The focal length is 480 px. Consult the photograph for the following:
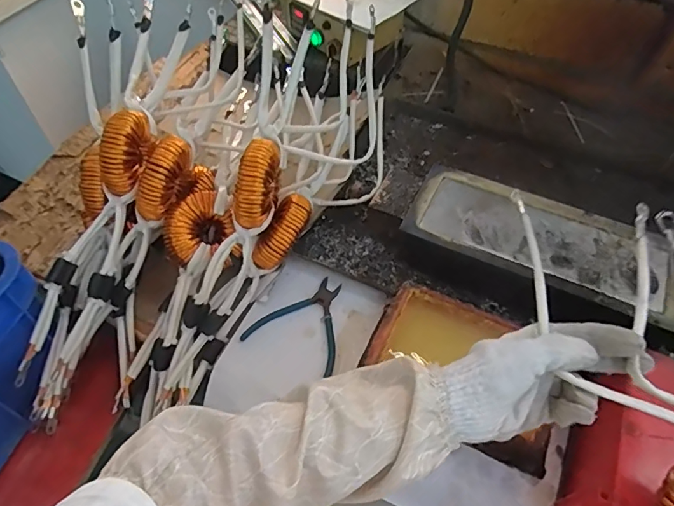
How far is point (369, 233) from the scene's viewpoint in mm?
728

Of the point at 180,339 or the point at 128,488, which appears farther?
the point at 180,339

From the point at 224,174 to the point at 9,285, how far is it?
0.941 ft

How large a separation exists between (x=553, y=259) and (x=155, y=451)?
50.2 centimetres

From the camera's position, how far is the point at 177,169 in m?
0.622

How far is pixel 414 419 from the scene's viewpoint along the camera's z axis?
0.344 metres

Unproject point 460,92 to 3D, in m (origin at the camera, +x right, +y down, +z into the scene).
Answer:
(0.246, -0.320, 0.955)

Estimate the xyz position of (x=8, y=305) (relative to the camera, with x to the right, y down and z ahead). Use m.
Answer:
(-0.373, 0.060, 0.545)

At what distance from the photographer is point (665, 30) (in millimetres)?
836

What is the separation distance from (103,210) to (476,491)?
1.837 feet

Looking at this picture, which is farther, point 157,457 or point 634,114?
point 634,114

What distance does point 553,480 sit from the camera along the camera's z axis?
0.519 metres

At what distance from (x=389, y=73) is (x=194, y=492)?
89.4cm

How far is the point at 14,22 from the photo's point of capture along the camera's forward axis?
3.774 feet

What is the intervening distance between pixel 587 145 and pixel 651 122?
0.489 ft

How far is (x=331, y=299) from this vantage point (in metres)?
0.655

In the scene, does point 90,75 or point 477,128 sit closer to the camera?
point 90,75

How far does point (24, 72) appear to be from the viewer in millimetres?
1283

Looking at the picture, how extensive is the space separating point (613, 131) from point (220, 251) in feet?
2.488

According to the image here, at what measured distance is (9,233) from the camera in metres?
0.740

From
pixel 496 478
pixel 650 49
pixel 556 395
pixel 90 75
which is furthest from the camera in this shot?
pixel 650 49

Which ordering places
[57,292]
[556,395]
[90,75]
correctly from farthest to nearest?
[90,75], [57,292], [556,395]

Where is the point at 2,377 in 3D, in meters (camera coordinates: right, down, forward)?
(-0.394, 0.147, 0.565)
